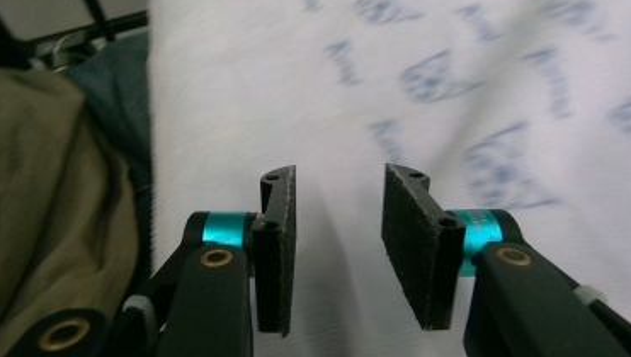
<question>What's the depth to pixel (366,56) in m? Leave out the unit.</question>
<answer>0.171</answer>
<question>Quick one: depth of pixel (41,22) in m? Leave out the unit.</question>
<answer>1.314</answer>
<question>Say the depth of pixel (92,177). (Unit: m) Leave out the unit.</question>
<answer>0.244</answer>
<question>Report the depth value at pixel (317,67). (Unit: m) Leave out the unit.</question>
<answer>0.171</answer>
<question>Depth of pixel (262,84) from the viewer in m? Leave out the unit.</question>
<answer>0.170</answer>
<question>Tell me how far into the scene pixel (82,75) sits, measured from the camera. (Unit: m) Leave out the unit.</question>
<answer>0.321</answer>
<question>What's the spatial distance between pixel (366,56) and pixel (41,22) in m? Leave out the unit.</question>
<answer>1.620</answer>
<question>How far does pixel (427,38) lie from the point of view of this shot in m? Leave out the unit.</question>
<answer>0.171</answer>
